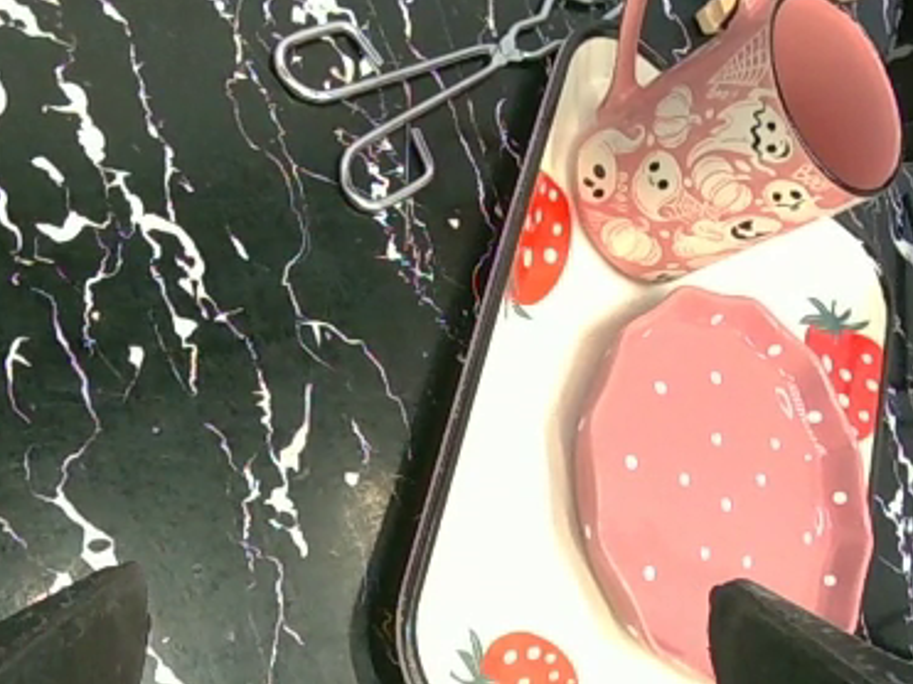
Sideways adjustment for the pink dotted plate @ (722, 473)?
Right by 13.5 centimetres.
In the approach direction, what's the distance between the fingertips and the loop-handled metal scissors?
36.6 centimetres.
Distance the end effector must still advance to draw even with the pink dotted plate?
21.9 centimetres.
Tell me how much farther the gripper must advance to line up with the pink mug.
25.1 centimetres.
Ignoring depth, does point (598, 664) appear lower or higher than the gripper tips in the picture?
Lower.
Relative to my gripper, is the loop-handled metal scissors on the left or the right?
Right.
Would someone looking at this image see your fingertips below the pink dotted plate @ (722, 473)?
Yes.
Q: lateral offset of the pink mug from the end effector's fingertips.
Right by 12.1 centimetres.
